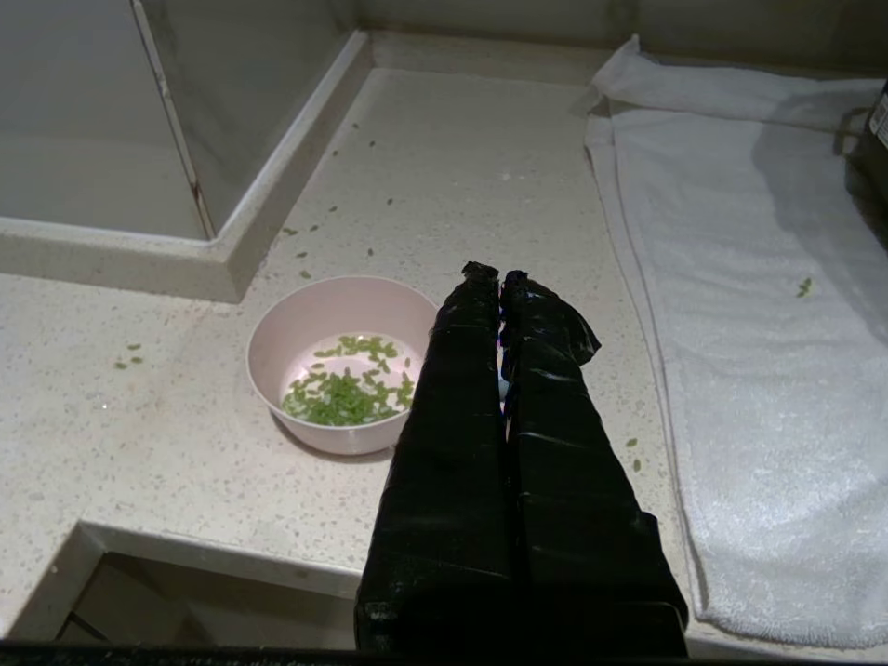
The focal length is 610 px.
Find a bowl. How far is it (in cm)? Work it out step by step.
Location: (346, 305)
Endpoints: (252, 335), (401, 378)
Span in pixels = √((401 − 252)² + (378 − 335)²) = 155 px
Actual span ≈ 9.6 cm
Distance from the camera = focal length × actual span ÷ span in pixels = 610 × 9.6 ÷ 155 = 37.8 cm
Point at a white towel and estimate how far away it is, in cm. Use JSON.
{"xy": [858, 503], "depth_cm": 33.3}
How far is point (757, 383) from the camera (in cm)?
39.3
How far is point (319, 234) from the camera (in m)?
0.50
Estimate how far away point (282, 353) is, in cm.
38.8
